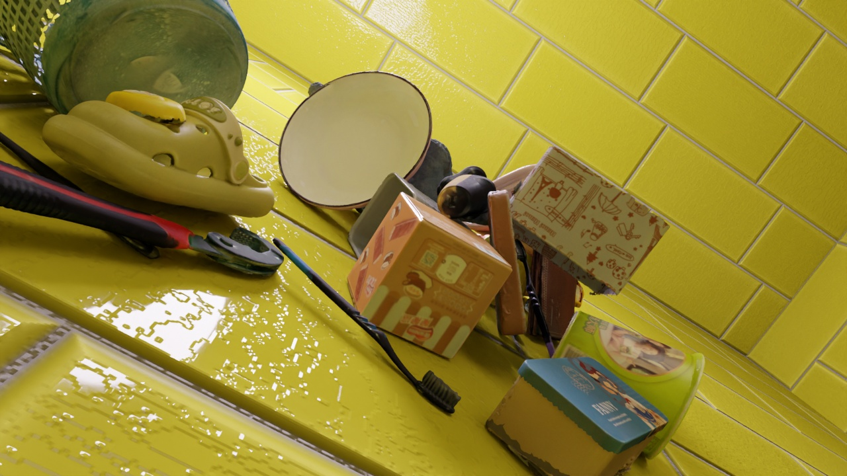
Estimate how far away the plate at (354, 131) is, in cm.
72.7
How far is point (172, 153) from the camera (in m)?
0.403
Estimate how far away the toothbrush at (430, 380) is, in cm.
44.0
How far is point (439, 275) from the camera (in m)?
0.473
